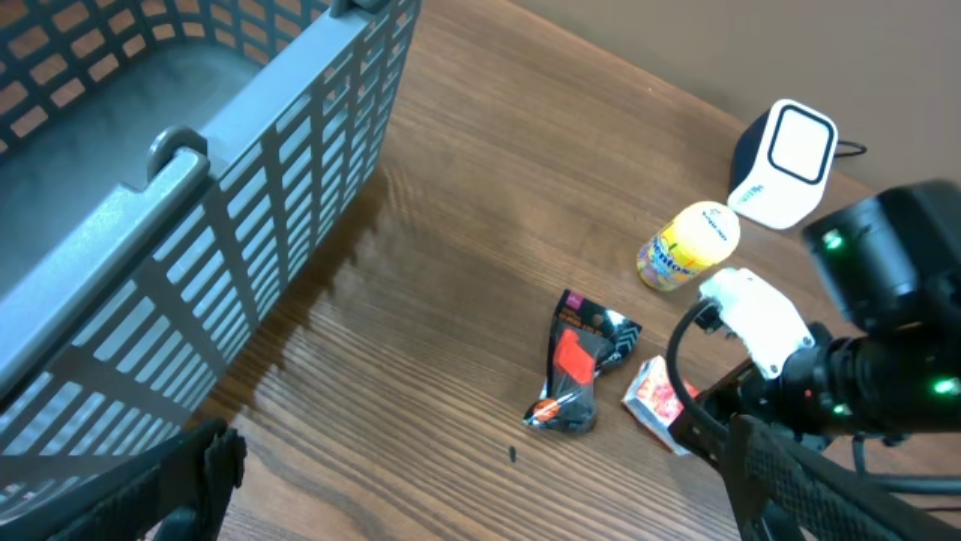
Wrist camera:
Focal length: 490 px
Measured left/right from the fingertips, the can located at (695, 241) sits 19.3 centimeters right.
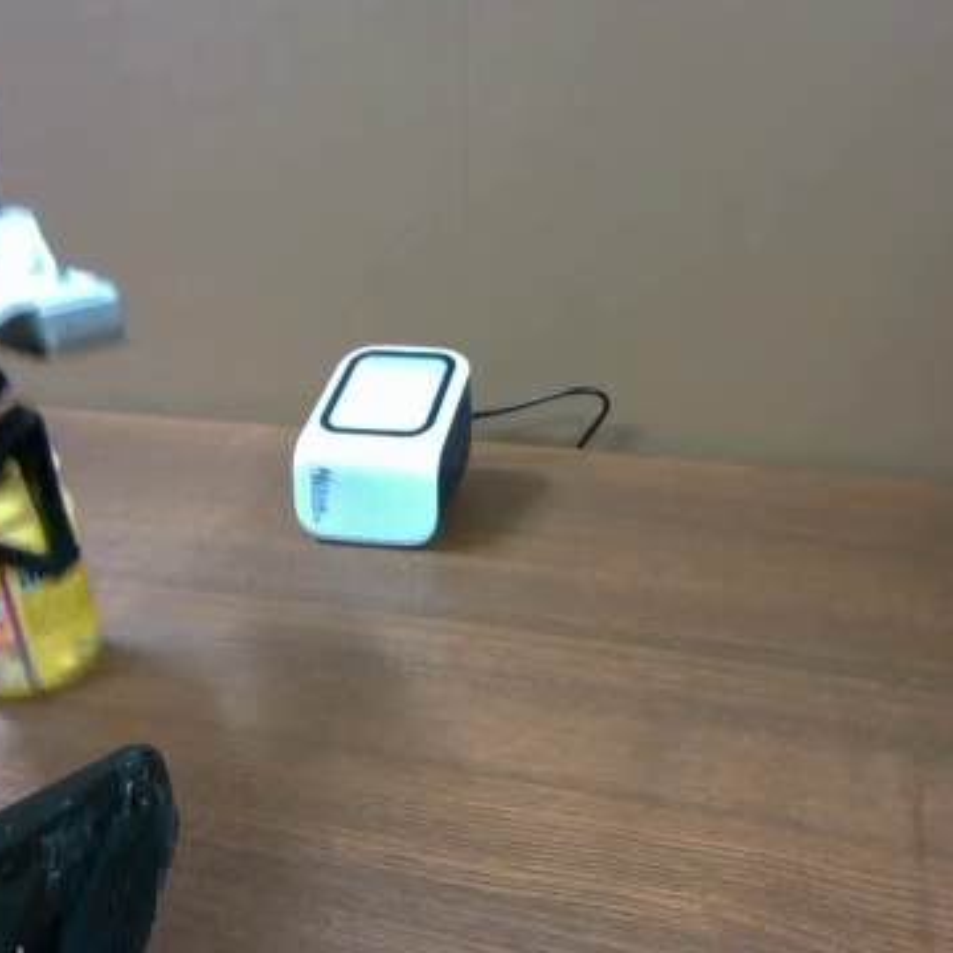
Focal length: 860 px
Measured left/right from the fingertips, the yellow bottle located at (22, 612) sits 25.0 centimeters left.
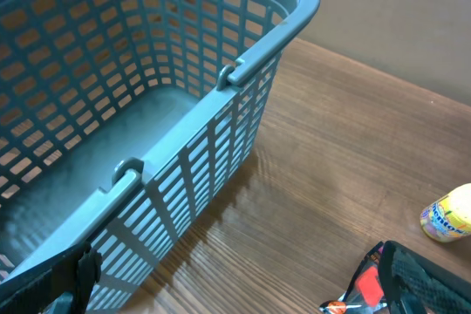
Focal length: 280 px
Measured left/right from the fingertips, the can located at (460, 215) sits 28.9 centimeters right.
